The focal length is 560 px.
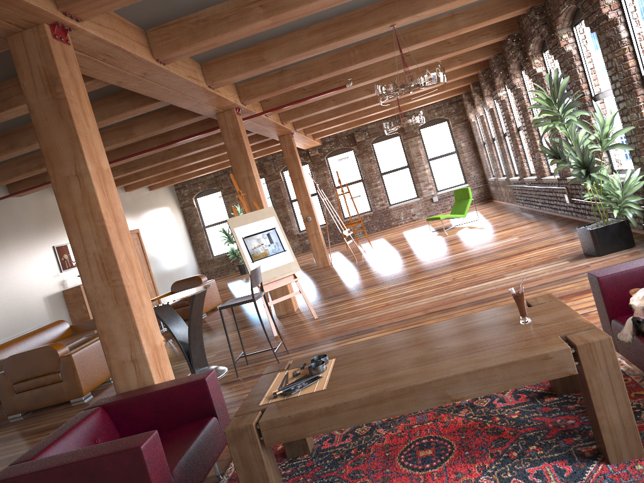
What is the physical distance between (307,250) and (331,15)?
38.4 ft

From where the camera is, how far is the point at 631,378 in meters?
3.05

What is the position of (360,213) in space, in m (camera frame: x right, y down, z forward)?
(1.20, -0.07, 17.29)

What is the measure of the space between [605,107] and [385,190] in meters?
10.3

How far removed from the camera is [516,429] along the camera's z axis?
113 inches

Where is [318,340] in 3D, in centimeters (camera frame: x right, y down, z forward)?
(-4, 135, 603)

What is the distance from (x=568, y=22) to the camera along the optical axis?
7.19 meters

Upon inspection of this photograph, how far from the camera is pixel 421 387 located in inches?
95.8

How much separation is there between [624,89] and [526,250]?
8.14 feet

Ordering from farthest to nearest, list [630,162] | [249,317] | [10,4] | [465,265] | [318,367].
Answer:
[249,317] → [465,265] → [630,162] → [10,4] → [318,367]

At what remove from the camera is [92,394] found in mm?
6718

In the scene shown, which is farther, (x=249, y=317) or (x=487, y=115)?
(x=487, y=115)

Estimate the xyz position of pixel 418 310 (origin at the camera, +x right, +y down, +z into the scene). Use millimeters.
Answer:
(1044, 1030, 6023)

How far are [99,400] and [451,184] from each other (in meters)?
14.4

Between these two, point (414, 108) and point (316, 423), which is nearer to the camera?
point (316, 423)

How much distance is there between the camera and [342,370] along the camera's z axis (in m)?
2.94

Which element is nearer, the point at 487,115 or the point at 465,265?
the point at 465,265

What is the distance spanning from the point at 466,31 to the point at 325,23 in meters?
2.45

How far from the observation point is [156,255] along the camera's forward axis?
1520 centimetres

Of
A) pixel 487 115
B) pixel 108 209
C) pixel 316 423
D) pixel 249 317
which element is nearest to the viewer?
pixel 316 423

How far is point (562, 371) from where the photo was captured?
2.35 meters

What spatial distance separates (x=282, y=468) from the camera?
322 cm

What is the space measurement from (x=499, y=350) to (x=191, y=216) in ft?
52.8
